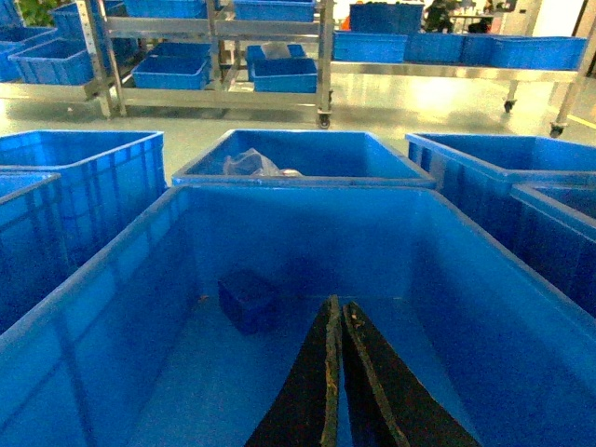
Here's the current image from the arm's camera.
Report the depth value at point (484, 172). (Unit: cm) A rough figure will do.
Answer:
53 cm
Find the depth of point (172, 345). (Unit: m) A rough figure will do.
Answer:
0.41 m
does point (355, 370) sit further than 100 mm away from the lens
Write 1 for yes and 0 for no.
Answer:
0
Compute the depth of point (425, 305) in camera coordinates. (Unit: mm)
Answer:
445 mm
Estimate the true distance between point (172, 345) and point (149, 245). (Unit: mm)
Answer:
134 mm
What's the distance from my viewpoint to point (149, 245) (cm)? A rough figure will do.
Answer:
34 cm
